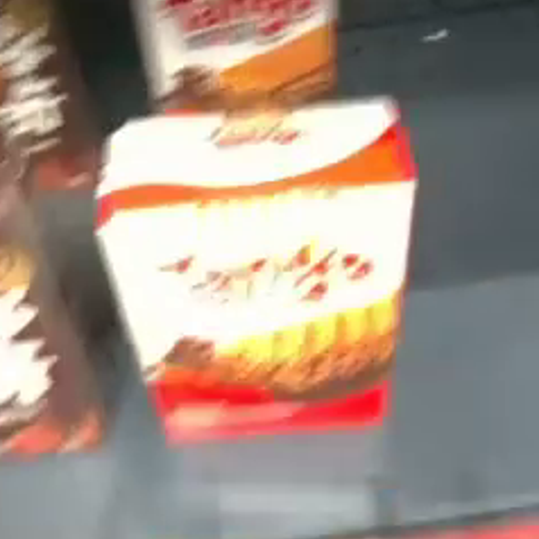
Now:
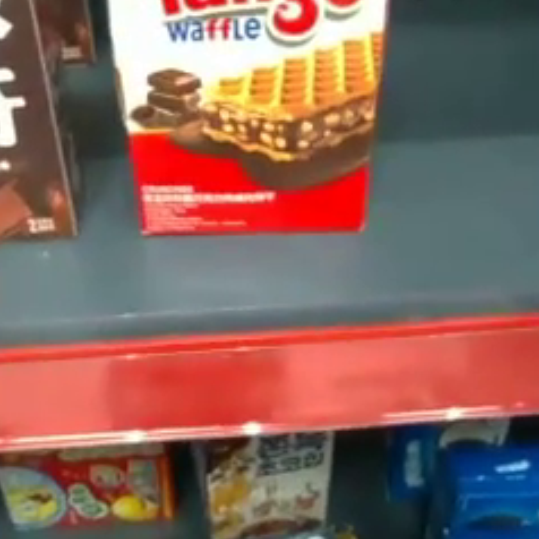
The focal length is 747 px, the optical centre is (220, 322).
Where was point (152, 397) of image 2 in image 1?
out of view
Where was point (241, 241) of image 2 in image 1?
[266, 441]
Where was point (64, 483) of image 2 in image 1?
hidden
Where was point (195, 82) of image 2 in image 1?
[213, 343]
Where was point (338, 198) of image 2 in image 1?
[358, 405]
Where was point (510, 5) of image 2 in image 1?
[524, 74]
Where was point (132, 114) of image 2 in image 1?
[154, 368]
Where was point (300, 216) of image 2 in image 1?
[321, 419]
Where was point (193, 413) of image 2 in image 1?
out of view
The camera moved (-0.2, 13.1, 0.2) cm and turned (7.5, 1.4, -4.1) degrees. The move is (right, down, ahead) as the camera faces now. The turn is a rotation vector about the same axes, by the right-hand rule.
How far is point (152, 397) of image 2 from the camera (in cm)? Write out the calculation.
In image 1: out of view, so can't triangulate
Depth ~ 28.4 cm
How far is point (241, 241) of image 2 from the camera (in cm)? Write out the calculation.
In image 1: (266, 441)
Lens distortion: small
With the camera's turn undone = (266, 441) rotated by (-7.5, -1.4, 4.1) degrees = (236, 546)
Disparity in y = 546 - 241 = 305 px
Pixels from centre = 546 - 322 = 224 px
Depth = (focal length * move down - pixels from centre * move ahead) / disparity = (747 * 13.1 - 224 * 0.2) / 305 = (9785.7 - 44.8) / 305 = 9740.9 / 305 = 31.9 cm
